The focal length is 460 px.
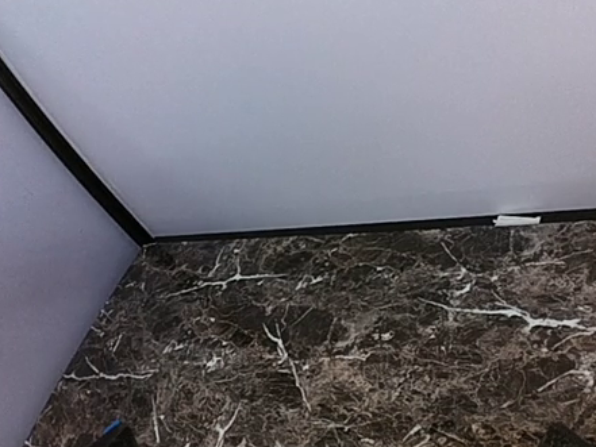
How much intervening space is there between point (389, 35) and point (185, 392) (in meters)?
0.541

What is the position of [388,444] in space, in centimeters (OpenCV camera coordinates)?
(8.9, 22.7, 43.1)

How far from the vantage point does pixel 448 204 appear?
61.5cm

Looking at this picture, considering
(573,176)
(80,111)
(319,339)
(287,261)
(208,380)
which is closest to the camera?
(573,176)

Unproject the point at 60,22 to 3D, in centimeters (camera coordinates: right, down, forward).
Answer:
(-39.3, -32.4, 64.1)

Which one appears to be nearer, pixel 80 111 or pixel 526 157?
pixel 526 157

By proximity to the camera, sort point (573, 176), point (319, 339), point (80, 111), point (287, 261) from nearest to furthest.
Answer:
point (573, 176)
point (319, 339)
point (287, 261)
point (80, 111)

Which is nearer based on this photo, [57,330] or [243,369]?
[243,369]

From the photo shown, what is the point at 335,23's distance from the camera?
48.2cm

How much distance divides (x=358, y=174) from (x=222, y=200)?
28.8 centimetres

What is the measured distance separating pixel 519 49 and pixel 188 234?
75.9 centimetres

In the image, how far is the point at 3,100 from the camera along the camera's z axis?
80.4 centimetres

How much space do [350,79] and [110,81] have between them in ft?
1.374

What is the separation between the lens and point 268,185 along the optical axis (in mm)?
744

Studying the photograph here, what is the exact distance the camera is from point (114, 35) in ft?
2.037

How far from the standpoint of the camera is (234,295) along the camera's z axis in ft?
2.390

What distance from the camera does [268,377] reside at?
0.575 m

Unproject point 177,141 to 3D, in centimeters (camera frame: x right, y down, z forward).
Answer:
(-20.2, -13.7, 75.0)

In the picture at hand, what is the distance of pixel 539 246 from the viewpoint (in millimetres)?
501

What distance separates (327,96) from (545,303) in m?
0.356

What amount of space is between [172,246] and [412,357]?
1.981 ft

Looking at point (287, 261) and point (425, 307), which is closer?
point (425, 307)

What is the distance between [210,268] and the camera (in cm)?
81.7
